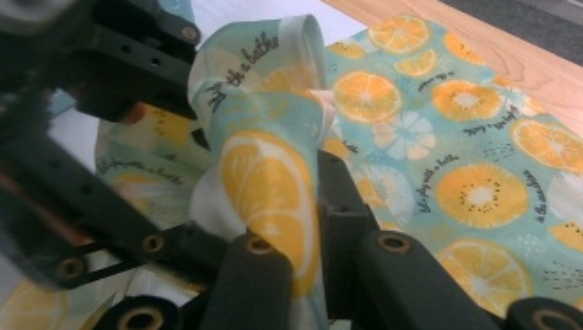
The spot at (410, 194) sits 245mm from the camera.
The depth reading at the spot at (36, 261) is 89mm.
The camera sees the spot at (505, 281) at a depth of 206mm.
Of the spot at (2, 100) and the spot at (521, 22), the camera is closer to the spot at (2, 100).
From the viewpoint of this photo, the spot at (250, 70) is 106mm away.
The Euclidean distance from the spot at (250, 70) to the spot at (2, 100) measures 63mm.
